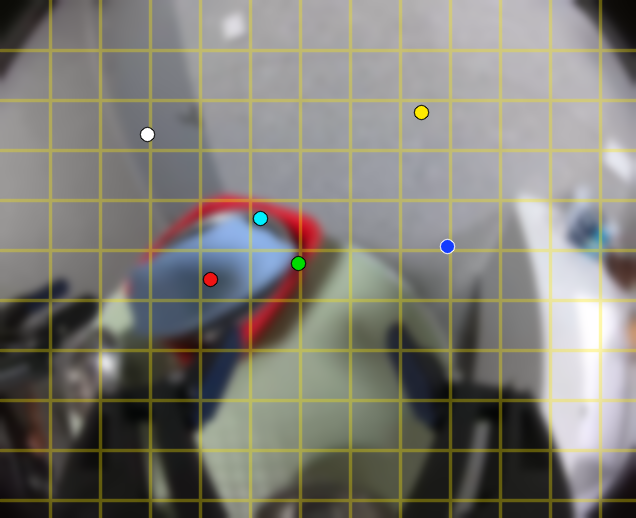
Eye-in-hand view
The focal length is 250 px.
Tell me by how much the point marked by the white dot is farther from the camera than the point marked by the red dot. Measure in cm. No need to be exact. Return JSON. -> {"estimate_cm": 89}
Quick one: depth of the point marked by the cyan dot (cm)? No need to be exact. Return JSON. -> {"estimate_cm": 29}
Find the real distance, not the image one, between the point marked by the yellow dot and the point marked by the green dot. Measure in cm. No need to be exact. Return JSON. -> {"estimate_cm": 56}
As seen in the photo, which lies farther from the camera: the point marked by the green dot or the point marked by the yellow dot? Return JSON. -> {"estimate": "point marked by the yellow dot"}
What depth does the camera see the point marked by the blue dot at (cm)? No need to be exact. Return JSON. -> {"estimate_cm": 76}
